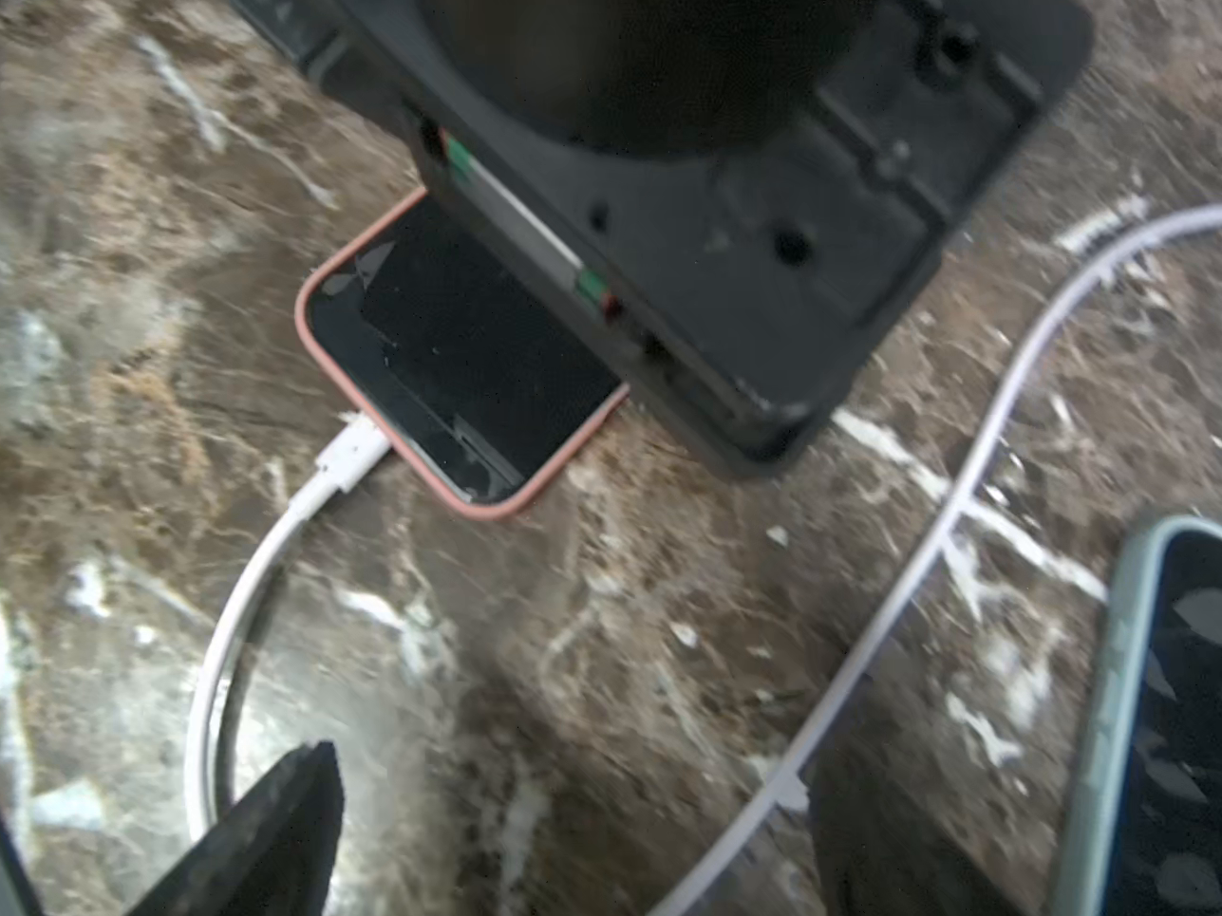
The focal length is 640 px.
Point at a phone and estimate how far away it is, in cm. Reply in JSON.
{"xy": [484, 389], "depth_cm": 15.7}
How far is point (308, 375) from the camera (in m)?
0.16
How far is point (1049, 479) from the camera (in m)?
0.17
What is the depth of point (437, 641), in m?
0.15
